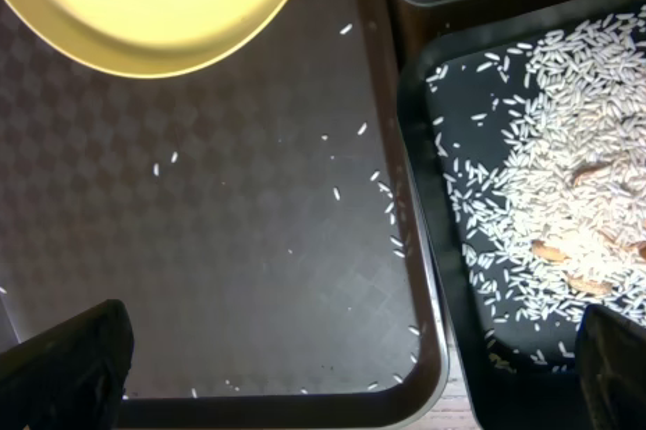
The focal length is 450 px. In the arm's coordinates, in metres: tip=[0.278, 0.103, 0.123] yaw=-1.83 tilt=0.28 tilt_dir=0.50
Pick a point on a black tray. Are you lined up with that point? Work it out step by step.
Black tray: pixel (511, 395)
Spot straight below the gripper: (403, 189)
Gap right in the image ≈ 0.059 m
Gap up in the image ≈ -0.105 m
Image right, in the arm's axes = (cos(yaw), sin(yaw)) = (cos(-1.83), sin(-1.83)) = (-0.256, -0.967)
Image up, in the arm's axes = (-sin(yaw), cos(yaw)) = (0.967, -0.256)
Move = gap right × image right + gap up × image up = 0.059 × (-0.256, -0.967) + (-0.105) × (0.967, -0.256) = (-0.117, -0.030) m
New position = tip + move = (0.278, 0.103) + (-0.117, -0.030) = (0.161, 0.073) m
Length of the move = √((-0.117)² + (-0.030)²) = 0.121 m
Lined up (within 0.02 m)? 0.121 ≥ 0.02, so no
